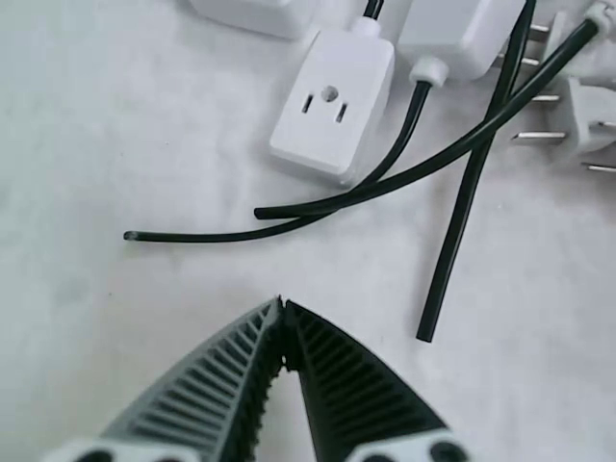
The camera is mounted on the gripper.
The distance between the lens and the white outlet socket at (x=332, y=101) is 125 millimeters.
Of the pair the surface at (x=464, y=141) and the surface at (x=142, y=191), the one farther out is the surface at (x=142, y=191).
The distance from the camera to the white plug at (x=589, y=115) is 113 millimeters.
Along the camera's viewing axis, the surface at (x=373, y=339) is 128 millimeters out.
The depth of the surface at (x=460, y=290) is 125 millimeters.
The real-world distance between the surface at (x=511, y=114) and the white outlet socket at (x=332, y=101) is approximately 47 millimeters.
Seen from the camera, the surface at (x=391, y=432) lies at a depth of 81 millimeters.
